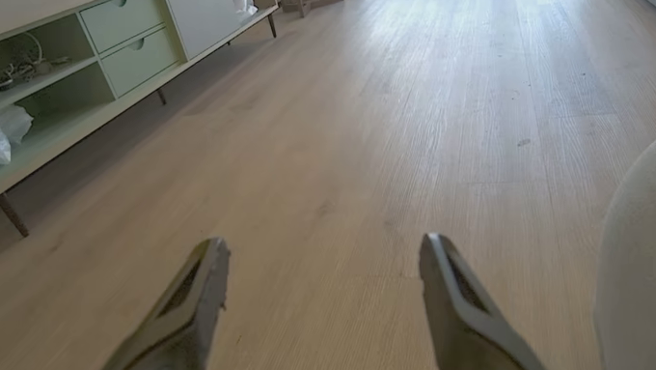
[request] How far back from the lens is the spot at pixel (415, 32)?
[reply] 2.12 m
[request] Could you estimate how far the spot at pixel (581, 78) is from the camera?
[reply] 1.35 m
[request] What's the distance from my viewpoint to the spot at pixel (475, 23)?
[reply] 2.04 m
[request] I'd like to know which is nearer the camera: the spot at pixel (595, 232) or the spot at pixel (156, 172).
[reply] The spot at pixel (595, 232)
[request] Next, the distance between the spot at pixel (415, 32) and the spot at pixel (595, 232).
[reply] 1.49 m
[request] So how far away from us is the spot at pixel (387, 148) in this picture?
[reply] 1.26 m
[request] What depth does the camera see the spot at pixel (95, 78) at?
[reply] 1.54 m
